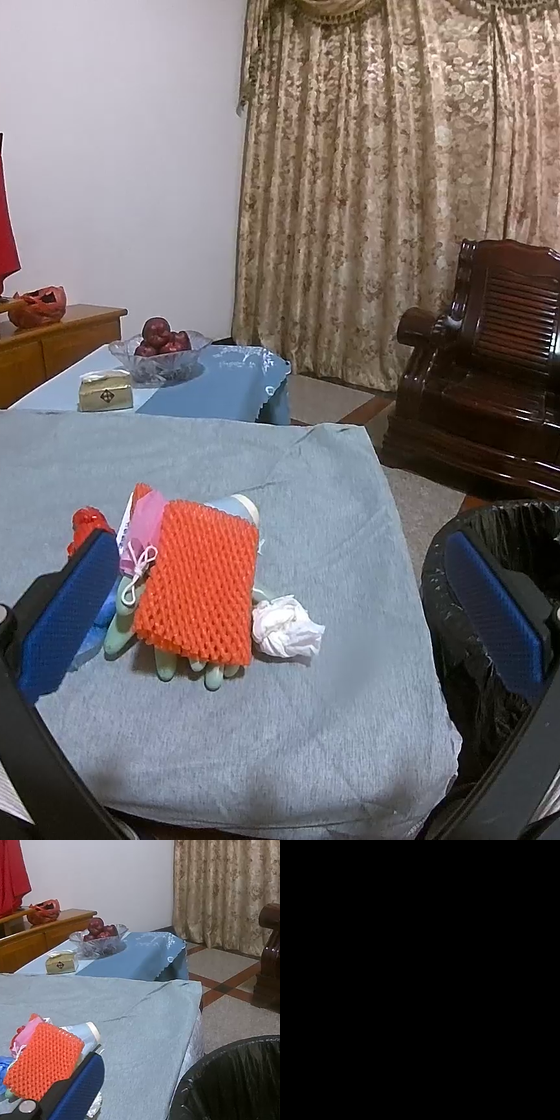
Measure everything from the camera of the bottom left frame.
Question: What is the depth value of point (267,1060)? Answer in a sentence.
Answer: Point (267,1060) appears at a camera distance of 40.4 centimetres.

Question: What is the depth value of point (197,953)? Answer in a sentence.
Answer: Point (197,953) appears at a camera distance of 241.6 centimetres.

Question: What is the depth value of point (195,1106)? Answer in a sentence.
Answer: Point (195,1106) appears at a camera distance of 32.4 centimetres.

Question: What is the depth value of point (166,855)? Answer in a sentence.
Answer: Point (166,855) appears at a camera distance of 253.2 centimetres.

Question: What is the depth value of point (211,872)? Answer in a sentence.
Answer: Point (211,872) appears at a camera distance of 224.5 centimetres.

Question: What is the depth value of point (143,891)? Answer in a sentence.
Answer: Point (143,891) appears at a camera distance of 250.0 centimetres.

